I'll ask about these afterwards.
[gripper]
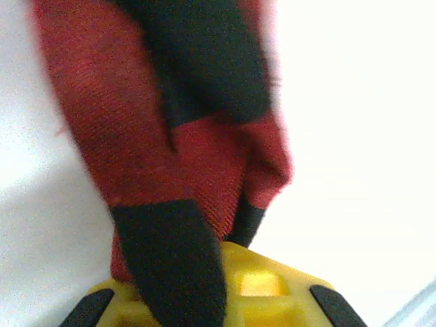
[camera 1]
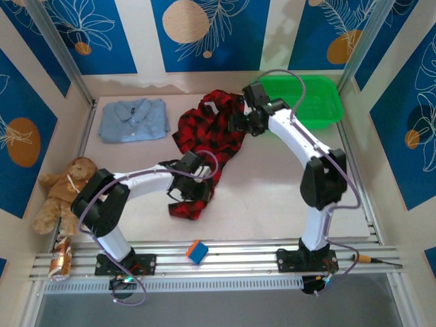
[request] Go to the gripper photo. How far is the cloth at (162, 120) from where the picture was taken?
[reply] 2.7 inches.
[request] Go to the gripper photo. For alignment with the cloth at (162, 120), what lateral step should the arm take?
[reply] Left by 0.5 inches.
